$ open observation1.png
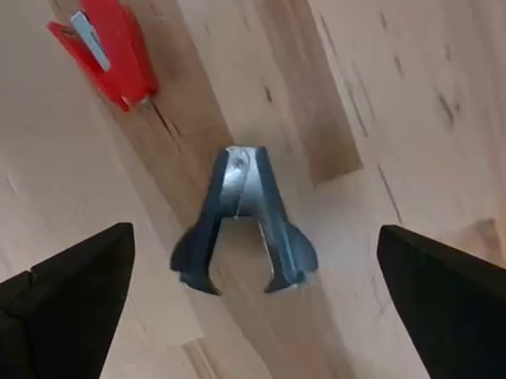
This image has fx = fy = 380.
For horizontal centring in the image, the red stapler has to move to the right.
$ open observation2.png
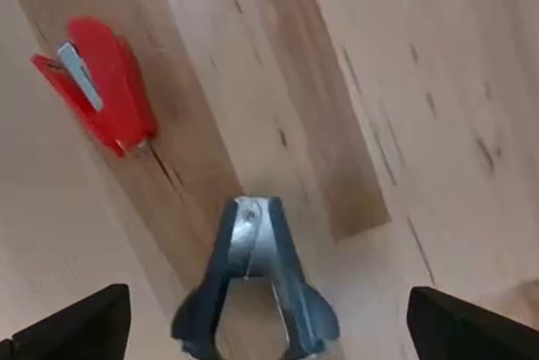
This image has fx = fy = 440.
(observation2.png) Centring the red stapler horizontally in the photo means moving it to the right.
